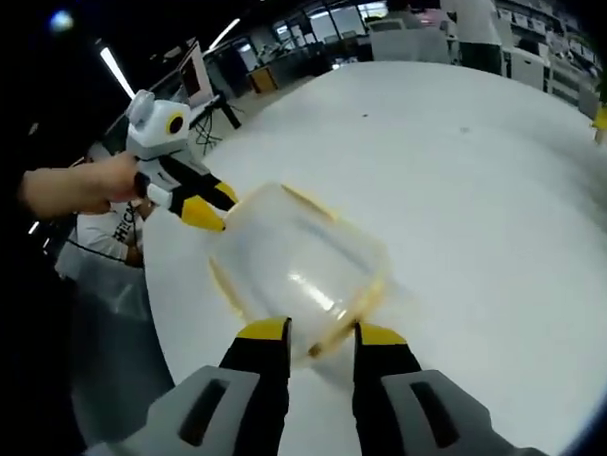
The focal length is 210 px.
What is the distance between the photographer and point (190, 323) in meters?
0.254

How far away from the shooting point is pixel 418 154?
0.268m

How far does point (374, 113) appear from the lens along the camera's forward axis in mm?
390

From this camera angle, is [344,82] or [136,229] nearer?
[344,82]

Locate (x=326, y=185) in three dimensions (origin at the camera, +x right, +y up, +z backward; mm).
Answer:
(33, 62, -302)

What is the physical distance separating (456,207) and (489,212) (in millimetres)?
44

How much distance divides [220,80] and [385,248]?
21.030ft

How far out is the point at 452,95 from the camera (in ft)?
1.121

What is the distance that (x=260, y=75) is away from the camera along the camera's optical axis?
163.13 inches

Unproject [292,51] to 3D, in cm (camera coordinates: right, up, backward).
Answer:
(-34.5, 433.3, -388.4)

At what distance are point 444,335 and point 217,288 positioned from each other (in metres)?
0.275

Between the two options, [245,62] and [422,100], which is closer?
[422,100]

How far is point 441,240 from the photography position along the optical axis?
0.185 metres

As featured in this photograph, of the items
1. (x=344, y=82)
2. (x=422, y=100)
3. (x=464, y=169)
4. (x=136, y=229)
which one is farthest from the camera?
(x=136, y=229)

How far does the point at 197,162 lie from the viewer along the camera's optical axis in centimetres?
25.0

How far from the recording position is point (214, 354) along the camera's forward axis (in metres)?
0.211

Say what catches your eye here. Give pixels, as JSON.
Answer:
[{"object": "container", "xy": [298, 256]}]

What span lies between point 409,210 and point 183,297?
348 millimetres
